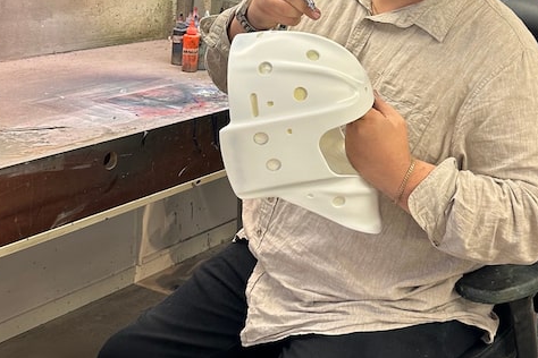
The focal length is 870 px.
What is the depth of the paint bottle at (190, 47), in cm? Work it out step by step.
Opposite edges: (192, 16), (189, 72)
Real span ≈ 15.4 cm
Span in the image = sqrt((192 - 189)^2 + (72 - 16)^2) = 56 px
Distance = focal length * real span / span in the image = 870 * 15.4 / 56 = 239.2 cm
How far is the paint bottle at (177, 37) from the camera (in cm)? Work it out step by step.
Opposite edges: (181, 15), (173, 65)
Real span ≈ 14.2 cm
Span in the image = sqrt((181 - 173)^2 + (65 - 15)^2) = 51 px
Distance = focal length * real span / span in the image = 870 * 14.2 / 51 = 242.2 cm
